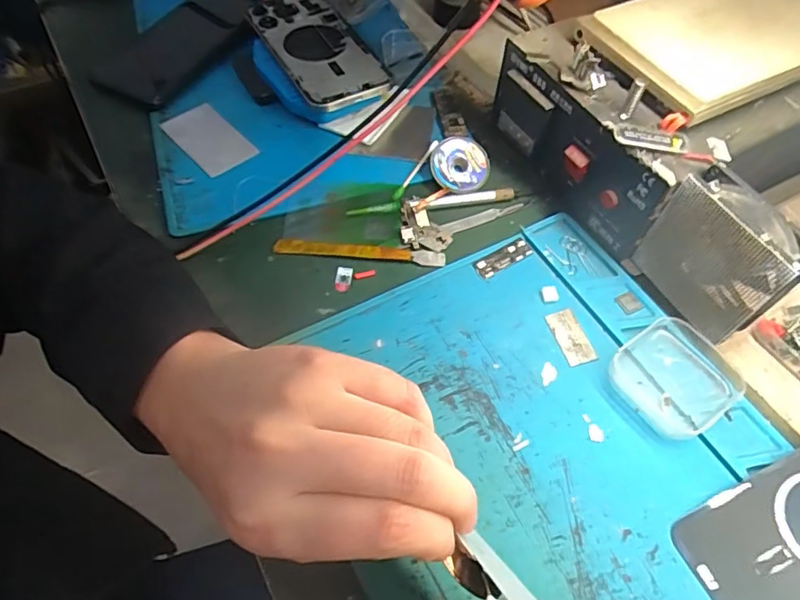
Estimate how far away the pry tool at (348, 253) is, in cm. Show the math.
Opposite edges: (274, 245), (445, 259)
Real size across the view ≈ 12.2 cm
Apparent size = sqrt((445 - 274)^2 + (259 - 245)^2) = 172 px
Focal length ≈ 550 px
Distance from the camera = focal length * real size / apparent size = 550 * 12.2 / 172 = 39.0 cm
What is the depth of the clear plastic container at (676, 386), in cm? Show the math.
Opposite edges: (633, 336), (716, 422)
Real size across the view ≈ 7.2 cm
Apparent size = sqrt((716 - 633)^2 + (422 - 336)^2) = 120 px
Distance from the camera = focal length * real size / apparent size = 550 * 7.2 / 120 = 33.0 cm
